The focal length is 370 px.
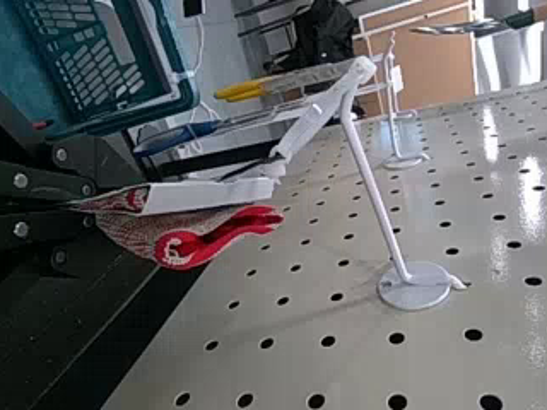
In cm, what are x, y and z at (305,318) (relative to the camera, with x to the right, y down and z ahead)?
(1.6, 5.6, 18.1)

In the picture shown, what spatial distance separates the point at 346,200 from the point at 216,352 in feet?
0.51

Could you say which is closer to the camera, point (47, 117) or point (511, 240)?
point (511, 240)

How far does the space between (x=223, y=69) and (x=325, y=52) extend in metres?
0.90

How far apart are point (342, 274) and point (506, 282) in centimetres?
8.0

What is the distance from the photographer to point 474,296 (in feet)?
0.52

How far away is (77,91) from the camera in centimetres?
48.8

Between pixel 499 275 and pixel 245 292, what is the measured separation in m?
0.13

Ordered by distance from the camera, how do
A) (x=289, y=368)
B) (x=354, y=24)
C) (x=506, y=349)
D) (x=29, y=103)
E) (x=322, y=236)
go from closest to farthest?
1. (x=506, y=349)
2. (x=289, y=368)
3. (x=322, y=236)
4. (x=29, y=103)
5. (x=354, y=24)

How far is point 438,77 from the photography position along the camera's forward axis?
3247 mm

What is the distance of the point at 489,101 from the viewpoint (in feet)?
1.38

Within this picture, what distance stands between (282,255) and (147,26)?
34.5 centimetres

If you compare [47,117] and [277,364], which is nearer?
[277,364]

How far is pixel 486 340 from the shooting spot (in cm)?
13.6

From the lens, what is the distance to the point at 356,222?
252mm

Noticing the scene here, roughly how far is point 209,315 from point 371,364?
0.319ft

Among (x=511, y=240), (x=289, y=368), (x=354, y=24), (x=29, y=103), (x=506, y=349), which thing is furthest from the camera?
(x=354, y=24)

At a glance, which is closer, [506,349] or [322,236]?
[506,349]

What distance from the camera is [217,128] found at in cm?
34.0

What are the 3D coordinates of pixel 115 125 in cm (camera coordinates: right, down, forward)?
(-12.9, -6.5, 31.1)

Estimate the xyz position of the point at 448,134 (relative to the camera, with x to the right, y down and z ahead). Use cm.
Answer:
(17.5, -7.1, 35.9)

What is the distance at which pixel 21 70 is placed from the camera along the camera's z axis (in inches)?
17.82

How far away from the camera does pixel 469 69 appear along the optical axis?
3.16 m
